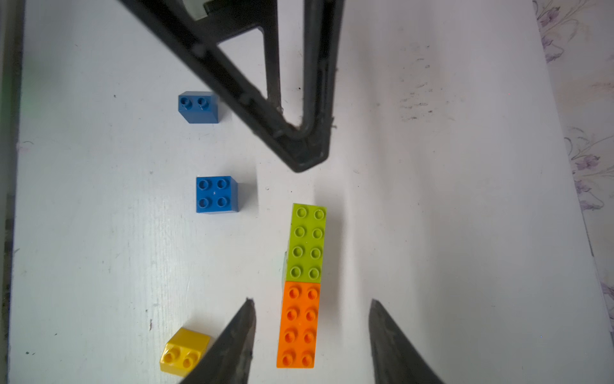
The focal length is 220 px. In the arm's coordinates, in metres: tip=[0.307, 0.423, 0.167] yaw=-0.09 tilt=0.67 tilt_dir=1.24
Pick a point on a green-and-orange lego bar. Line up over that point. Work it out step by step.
Green-and-orange lego bar: at (305, 252)
Where the gripper would land: (287, 273)
Error right in the image ~ 0.015 m
Error up in the image ~ 0.017 m
Image right, in the arm's axes = (cos(yaw), sin(yaw)) = (cos(-0.09), sin(-0.09)) = (0.996, -0.090)
Image up, in the arm's axes = (-sin(yaw), cos(yaw)) = (0.090, 0.996)
Move = error right * image right + error up * image up = 0.015 * (0.996, -0.090) + 0.017 * (0.090, 0.996) = (0.016, 0.016) m
New position = tip + move = (0.307, 0.423) + (0.016, 0.016) = (0.323, 0.439) m
Distance to move = sqrt(0.016**2 + 0.016**2) = 0.023 m
Lined up before moving (within 0.02 m)? 0.023 >= 0.02, so no
